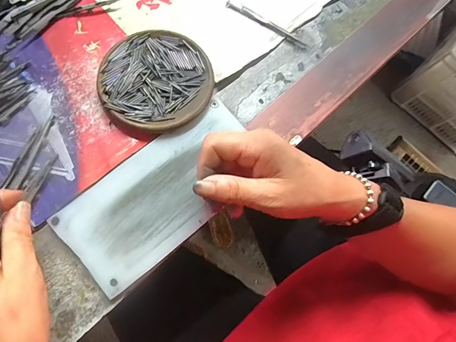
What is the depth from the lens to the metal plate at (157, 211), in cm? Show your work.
Opposite edges: (79, 260), (243, 127)
Real span parallel to the image plane ≈ 20.0 cm
Span in the image = √((243 − 79)² + (260 − 127)²) = 211 px
Focal length ≈ 320 px
Distance from the camera = focal length × real span ÷ span in the image = 320 × 20.0 ÷ 211 = 30.3 cm
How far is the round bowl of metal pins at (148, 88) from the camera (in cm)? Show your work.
Opposite edges: (96, 82), (215, 82)
Real span parallel to the image plane ≈ 12.2 cm
Span in the image = 215 − 96 = 119 px
Distance from the camera = focal length × real span ÷ span in the image = 320 × 12.2 ÷ 119 = 32.8 cm
